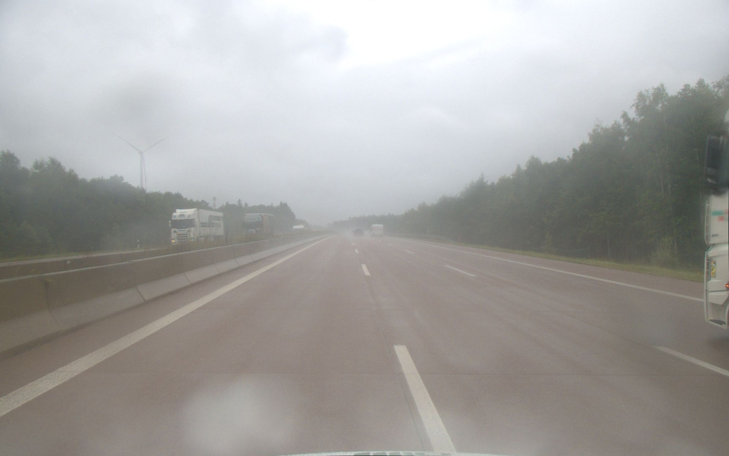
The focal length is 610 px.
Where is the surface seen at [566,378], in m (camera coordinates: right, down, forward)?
(2.04, 1.52, 6.35)

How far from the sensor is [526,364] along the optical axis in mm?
6945

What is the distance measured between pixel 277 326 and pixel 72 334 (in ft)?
9.41

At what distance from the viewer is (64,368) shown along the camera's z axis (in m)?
6.41

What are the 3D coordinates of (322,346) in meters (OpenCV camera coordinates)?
(-0.62, 1.51, 7.92)

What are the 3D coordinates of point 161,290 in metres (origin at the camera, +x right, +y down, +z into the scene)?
(-4.34, 1.30, 12.71)

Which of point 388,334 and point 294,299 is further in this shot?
point 294,299

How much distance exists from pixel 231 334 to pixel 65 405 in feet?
11.8

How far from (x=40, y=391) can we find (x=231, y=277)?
12465 mm

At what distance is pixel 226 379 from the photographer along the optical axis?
20.4 ft

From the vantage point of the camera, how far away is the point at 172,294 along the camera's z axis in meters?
13.4

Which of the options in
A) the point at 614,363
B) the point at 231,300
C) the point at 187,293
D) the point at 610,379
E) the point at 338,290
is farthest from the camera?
the point at 338,290

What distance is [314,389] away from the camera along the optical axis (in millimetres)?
5746

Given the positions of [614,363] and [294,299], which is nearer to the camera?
[614,363]

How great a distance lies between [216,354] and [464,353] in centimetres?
293

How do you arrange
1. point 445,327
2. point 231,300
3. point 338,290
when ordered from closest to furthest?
point 445,327
point 231,300
point 338,290

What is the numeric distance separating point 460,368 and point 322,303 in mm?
5787

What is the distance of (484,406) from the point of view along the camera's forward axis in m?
5.28

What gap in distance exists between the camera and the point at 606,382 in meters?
6.30

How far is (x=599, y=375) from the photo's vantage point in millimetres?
6435

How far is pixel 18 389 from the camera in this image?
5696mm

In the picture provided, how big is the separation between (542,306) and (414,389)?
6.74 m
